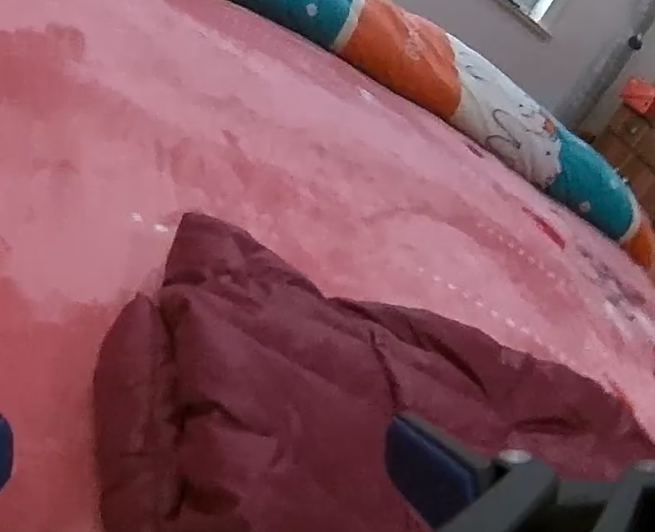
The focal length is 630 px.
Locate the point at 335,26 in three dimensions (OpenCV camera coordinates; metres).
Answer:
(0.025, -0.404, 1.010)

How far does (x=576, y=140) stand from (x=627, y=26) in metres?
1.485

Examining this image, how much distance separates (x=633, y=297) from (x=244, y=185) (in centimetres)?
73.9

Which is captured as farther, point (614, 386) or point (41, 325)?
point (614, 386)

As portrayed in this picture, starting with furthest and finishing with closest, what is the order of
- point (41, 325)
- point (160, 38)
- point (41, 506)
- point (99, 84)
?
point (160, 38) > point (99, 84) > point (41, 325) > point (41, 506)

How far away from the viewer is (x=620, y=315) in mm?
785

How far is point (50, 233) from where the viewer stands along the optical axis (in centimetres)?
28.6

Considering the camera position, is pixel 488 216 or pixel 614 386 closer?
pixel 614 386

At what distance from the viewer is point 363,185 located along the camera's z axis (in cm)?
57.5

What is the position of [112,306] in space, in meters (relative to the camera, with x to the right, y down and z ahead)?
(-0.098, 0.019, 0.273)

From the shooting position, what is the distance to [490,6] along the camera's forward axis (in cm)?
225.3

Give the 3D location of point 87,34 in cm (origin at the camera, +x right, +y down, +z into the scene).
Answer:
(-20.5, -20.8, 49.8)

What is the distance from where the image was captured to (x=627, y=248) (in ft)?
4.037

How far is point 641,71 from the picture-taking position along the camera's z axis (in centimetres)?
228.6

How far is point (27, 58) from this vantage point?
41.1 centimetres

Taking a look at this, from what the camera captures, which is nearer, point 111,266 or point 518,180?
point 111,266

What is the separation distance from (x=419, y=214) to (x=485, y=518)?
53.9 cm

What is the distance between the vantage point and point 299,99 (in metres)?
0.650

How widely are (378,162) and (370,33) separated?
0.488m

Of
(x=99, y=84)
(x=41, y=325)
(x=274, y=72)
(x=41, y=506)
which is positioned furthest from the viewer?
(x=274, y=72)

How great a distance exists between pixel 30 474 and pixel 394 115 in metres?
0.770

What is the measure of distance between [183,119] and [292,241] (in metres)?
0.139

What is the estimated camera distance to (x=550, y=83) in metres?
2.415
